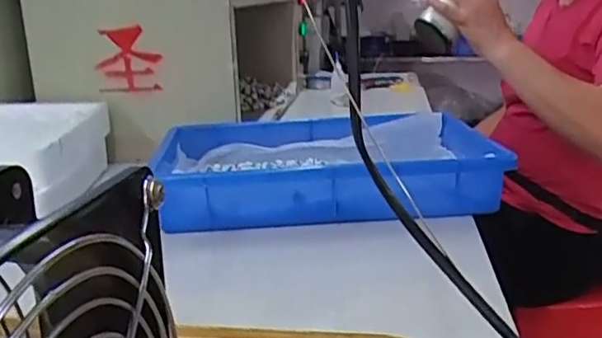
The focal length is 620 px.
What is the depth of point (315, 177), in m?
0.674
